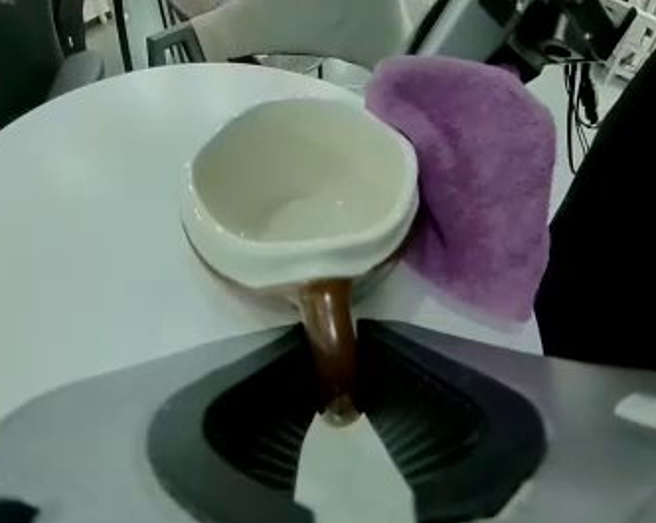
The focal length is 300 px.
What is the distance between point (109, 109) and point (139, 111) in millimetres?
37

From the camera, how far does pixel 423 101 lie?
11.5 centimetres

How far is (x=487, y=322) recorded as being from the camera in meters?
0.161

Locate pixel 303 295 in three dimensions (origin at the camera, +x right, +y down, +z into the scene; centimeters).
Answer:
(-0.8, 1.1, 10.1)

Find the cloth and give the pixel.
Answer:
(469, 172)

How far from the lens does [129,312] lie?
0.151 meters

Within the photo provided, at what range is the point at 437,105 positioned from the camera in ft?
0.377

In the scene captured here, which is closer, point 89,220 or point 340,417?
point 340,417

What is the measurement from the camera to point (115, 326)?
147 millimetres

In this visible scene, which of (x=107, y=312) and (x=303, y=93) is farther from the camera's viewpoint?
(x=303, y=93)

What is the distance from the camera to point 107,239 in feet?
0.555

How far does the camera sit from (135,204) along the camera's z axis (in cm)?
18.3

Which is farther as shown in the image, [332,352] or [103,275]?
[103,275]

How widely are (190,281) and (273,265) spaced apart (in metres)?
0.088

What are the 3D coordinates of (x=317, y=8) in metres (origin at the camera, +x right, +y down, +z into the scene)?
(-0.026, -0.550, 0.498)

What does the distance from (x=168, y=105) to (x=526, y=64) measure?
29.4 centimetres

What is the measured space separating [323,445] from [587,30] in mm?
265

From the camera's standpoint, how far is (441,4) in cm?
13.3

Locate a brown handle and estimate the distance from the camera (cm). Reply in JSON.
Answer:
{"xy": [327, 340], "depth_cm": 10.0}
